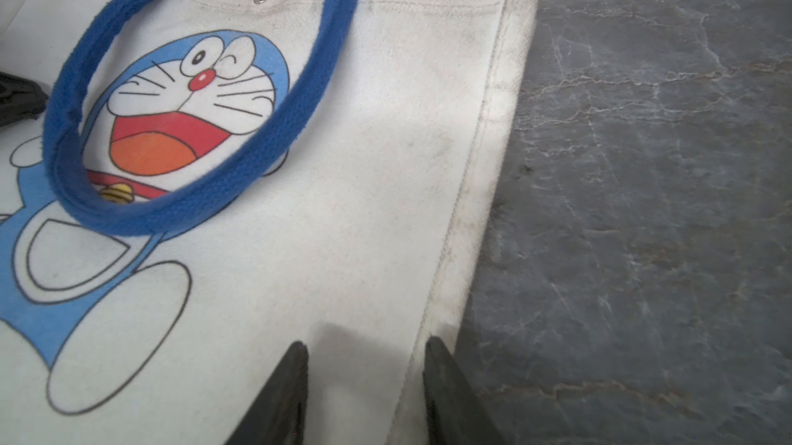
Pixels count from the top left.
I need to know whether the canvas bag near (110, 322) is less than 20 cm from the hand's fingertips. Yes.
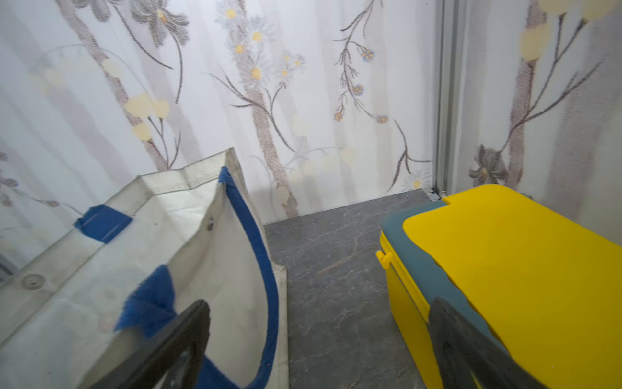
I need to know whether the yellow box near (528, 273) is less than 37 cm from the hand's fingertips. Yes.
